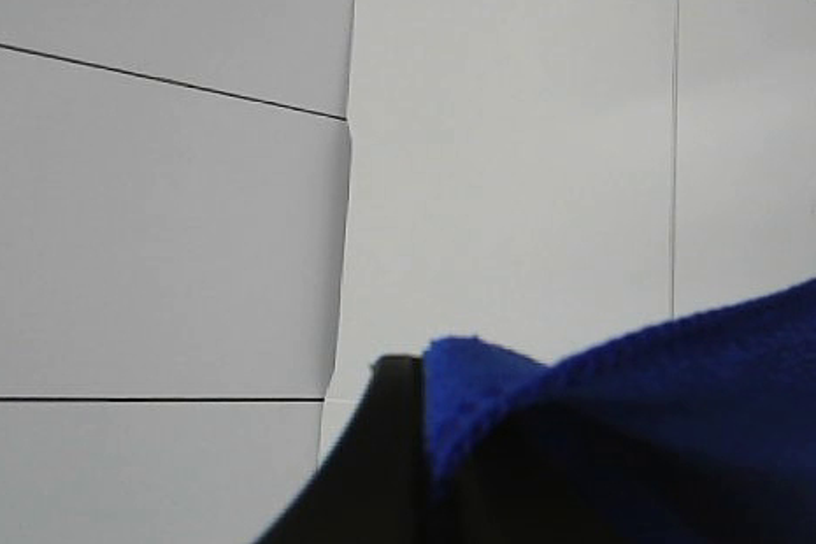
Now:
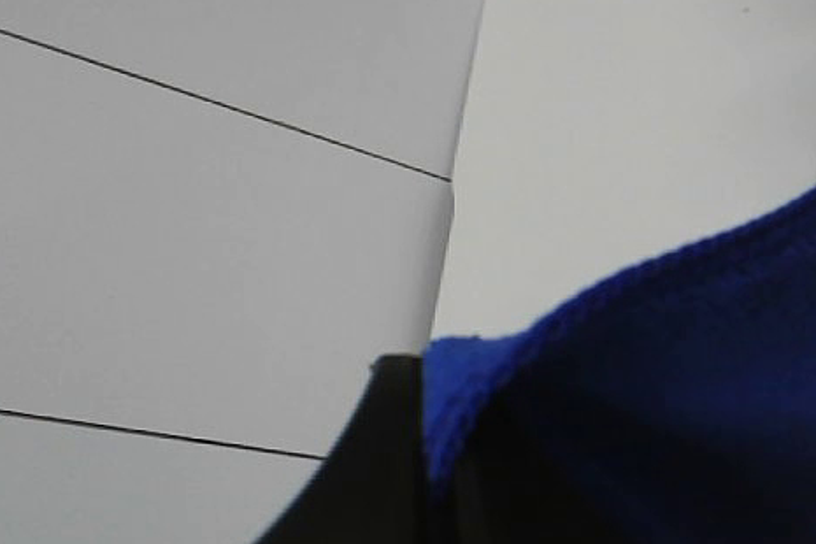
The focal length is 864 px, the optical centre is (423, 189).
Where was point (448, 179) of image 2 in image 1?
[343, 118]
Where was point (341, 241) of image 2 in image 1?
[245, 190]
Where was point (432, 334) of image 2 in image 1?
[346, 270]
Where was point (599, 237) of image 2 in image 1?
[490, 156]
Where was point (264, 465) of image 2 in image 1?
[195, 415]
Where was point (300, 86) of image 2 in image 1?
[185, 41]
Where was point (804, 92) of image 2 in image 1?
out of view
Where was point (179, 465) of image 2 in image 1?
[110, 425]
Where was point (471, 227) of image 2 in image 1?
[372, 162]
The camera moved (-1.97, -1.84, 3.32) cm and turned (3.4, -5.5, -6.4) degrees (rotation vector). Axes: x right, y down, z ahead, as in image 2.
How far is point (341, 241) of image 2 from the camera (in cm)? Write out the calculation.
In image 1: (245, 190)
Lens distortion: small
With the camera's turn undone = (245, 190) rotated by (-3.4, 5.5, 6.4) degrees = (328, 226)
Disparity in y = 226 − 241 = -15 px
Pixels from centre = 226 − 189 = 37 px
Depth = (focal length × move down − pixels from centre × move ahead) / disparity = (864 × (-1.84) − 37 × 3.32) / (-15) = (-1589.76 − 122.84) / (-15) = -1712.6 / (-15) = 114.2 cm
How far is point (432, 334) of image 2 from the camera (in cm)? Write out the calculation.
In image 1: (346, 270)
Lens distortion: small
With the camera's turn undone = (346, 270) rotated by (-3.4, 5.5, 6.4) degrees = (417, 317)
Disparity in y = 317 − 334 = -17 px
Pixels from centre = 317 − 189 = 128 px
Depth = (focal length × move down − pixels from centre × move ahead) / disparity = (864 × (-1.84) − 128 × 3.32) / (-17) = (-1589.76 − 424.96) / (-17) = -2014.72 / (-17) = 118.5 cm
